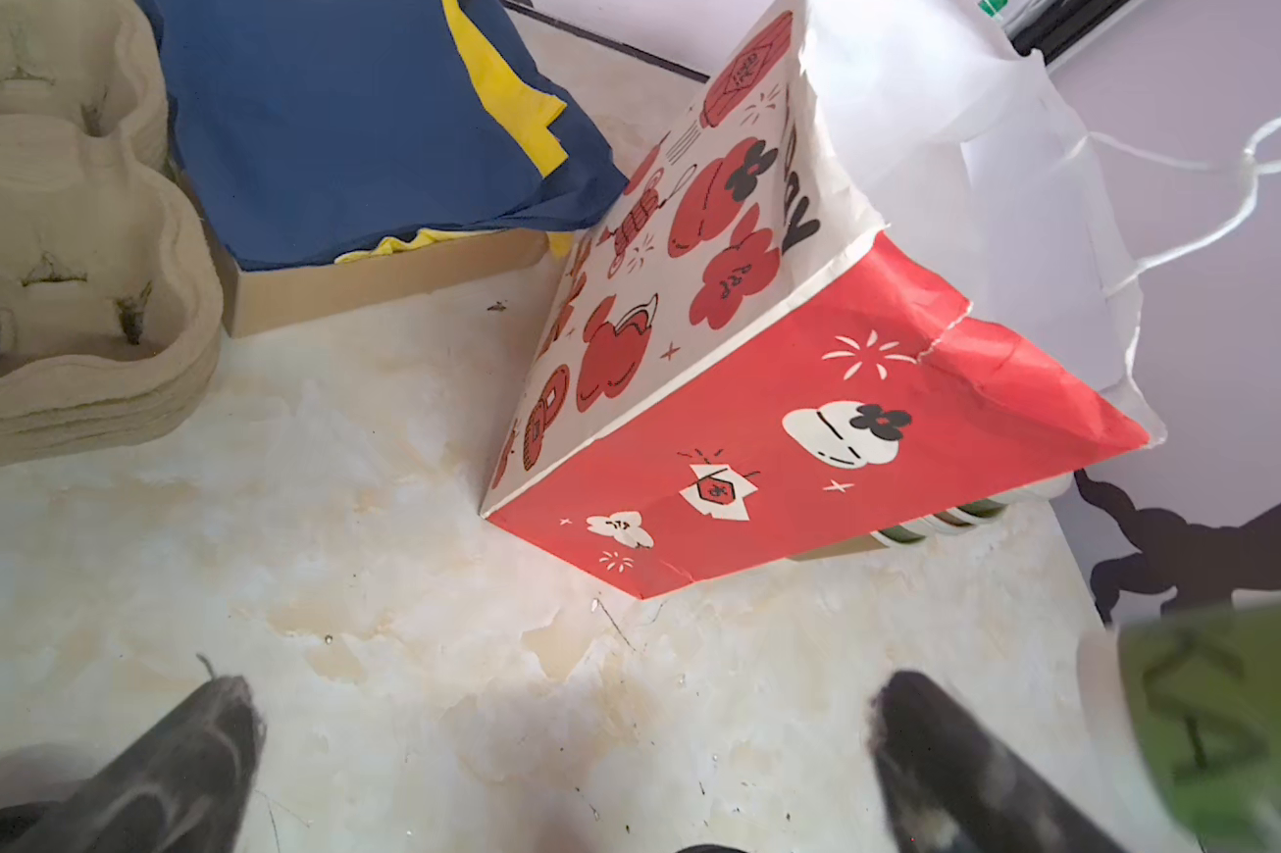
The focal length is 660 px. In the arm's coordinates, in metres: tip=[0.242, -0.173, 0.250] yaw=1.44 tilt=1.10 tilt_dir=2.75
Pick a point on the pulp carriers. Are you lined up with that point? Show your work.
Pulp carriers: pixel (15, 190)
Spot straight below the gripper: (295, 775)
Gap right in the picture ≈ -0.148 m
Gap up in the picture ≈ 0.176 m
Picture right, in the arm's axes = (cos(yaw), sin(yaw)) = (cos(1.44), sin(1.44)) = (0.130, 0.991)
Picture up, in the arm's axes = (-sin(yaw), cos(yaw)) = (-0.991, 0.130)
Move = gap right × picture right + gap up × picture up = -0.148 × (0.130, 0.991) + 0.176 × (-0.991, 0.130) = (-0.194, -0.124) m
New position = tip + move = (0.242, -0.173) + (-0.194, -0.124) = (0.048, -0.297) m
Distance to move = √((-0.194)² + (-0.124)²) = 0.230 m
Lined up (within 0.02 m)? 0.230 ≥ 0.02, so no
